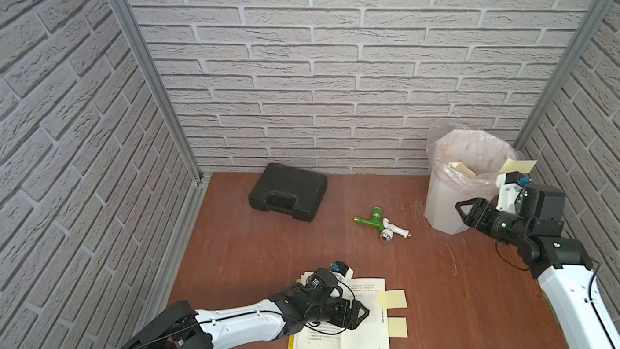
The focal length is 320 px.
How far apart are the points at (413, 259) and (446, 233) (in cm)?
15.7
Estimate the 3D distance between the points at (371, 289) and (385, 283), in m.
0.048
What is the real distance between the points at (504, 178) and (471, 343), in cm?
45.3
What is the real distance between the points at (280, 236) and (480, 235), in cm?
66.2
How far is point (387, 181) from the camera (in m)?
1.220
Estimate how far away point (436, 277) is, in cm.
97.1
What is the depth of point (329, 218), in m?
1.116
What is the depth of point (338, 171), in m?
1.263
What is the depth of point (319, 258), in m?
1.005
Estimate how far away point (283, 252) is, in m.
1.014
